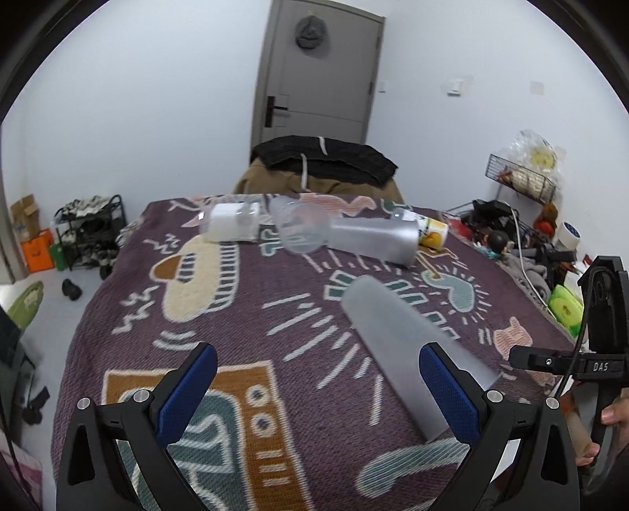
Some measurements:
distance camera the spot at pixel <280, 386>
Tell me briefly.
Roughly 20.7 centimeters from the viewpoint.
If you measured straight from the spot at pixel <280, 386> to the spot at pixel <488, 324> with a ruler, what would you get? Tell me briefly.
Somewhere around 32.3 centimeters.
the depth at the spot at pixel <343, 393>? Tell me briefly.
About 21.0 centimeters.
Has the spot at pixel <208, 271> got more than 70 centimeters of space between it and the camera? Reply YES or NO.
NO
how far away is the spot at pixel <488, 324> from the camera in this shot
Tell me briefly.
Looks like 30.8 centimeters.
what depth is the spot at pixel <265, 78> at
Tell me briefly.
Roughly 121.7 centimeters from the viewpoint.
